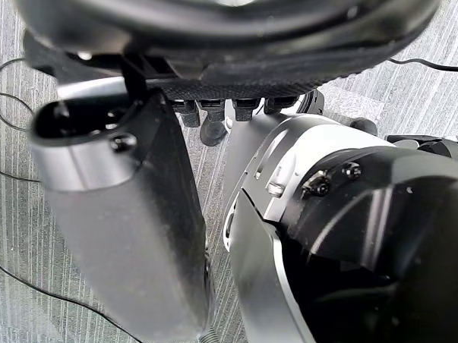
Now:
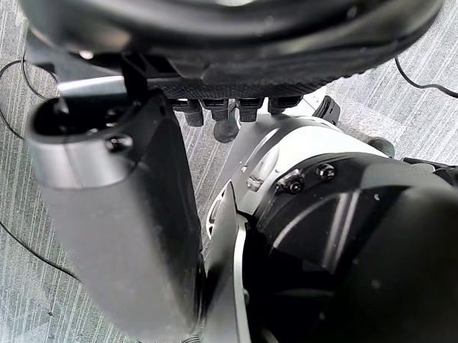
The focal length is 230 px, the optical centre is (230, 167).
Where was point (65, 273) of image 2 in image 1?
[72, 303]
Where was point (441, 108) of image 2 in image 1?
[415, 81]
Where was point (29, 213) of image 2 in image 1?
[24, 249]
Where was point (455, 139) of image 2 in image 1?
[432, 108]
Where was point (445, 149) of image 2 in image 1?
[424, 118]
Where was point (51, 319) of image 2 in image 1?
out of view
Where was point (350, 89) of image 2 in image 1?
hidden
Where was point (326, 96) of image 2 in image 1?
hidden
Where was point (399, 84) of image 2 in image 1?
hidden
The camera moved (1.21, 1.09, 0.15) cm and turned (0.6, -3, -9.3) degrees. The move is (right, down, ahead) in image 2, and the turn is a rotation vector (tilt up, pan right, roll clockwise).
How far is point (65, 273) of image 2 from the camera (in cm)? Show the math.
Match in image 1: (72, 303)
Lens distortion: small
Without the rotation = (72, 303) rotated by (-0.6, 3, 9.3) degrees = (69, 276)
Parallax in x = 69 - 65 = 4 px, too small to triangulate
Depth by eye ≈ 83.2 cm
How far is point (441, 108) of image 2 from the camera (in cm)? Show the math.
Match in image 1: (415, 81)
Lens distortion: small
Without the rotation = (415, 81) rotated by (-0.6, 3, 9.3) degrees = (447, 113)
Parallax in x = 447 - 441 = 6 px, too small to triangulate
Depth by eye ≈ 57.2 cm
